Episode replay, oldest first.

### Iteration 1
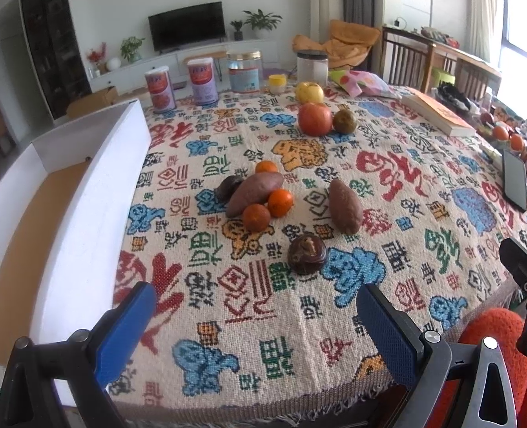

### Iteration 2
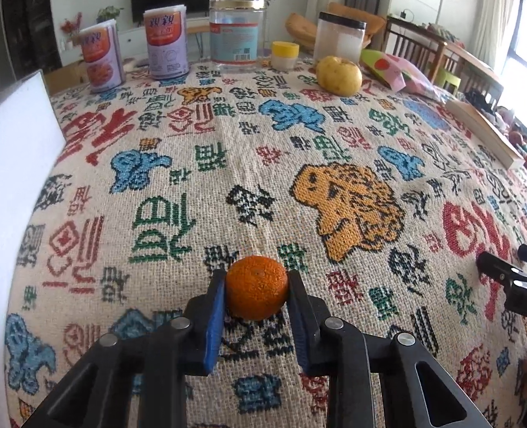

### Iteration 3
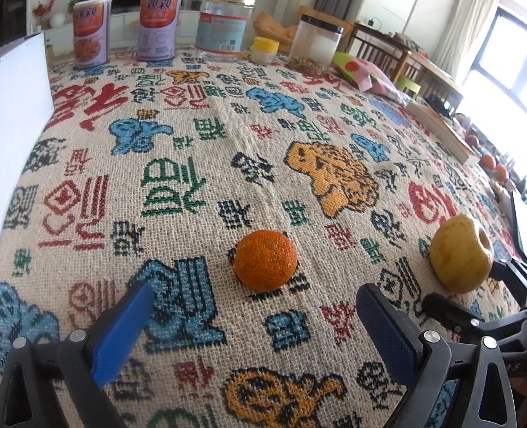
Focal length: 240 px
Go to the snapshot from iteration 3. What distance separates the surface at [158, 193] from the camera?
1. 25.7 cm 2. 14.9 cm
2
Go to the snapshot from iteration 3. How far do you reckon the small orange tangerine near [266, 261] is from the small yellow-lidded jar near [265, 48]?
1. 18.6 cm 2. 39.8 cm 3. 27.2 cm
2
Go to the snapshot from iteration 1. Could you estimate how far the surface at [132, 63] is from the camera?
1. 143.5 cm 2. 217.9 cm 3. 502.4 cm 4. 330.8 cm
2
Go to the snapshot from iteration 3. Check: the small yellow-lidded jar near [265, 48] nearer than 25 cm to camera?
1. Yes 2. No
2
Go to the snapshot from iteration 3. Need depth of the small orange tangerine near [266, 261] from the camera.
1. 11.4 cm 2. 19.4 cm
1
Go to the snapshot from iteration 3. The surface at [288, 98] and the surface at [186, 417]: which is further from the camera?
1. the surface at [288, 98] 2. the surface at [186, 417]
1
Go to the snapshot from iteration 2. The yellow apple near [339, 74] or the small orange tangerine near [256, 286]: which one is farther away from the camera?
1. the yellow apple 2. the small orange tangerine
1
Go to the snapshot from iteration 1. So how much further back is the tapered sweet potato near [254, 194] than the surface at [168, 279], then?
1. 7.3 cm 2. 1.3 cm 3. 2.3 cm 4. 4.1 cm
4
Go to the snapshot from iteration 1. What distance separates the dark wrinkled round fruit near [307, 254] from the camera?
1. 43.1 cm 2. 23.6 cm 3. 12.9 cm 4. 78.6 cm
2
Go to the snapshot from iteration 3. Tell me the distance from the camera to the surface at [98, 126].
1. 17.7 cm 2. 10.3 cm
1
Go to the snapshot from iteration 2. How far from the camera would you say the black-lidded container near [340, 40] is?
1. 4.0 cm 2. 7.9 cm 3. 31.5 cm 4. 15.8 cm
3
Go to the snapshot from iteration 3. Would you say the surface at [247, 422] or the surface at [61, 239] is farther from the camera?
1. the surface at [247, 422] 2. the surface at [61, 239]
2
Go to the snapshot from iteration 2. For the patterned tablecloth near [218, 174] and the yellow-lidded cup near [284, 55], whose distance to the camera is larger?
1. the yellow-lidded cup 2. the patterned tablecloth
1
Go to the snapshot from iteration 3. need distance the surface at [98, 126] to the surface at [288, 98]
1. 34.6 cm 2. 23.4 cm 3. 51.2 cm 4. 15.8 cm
2
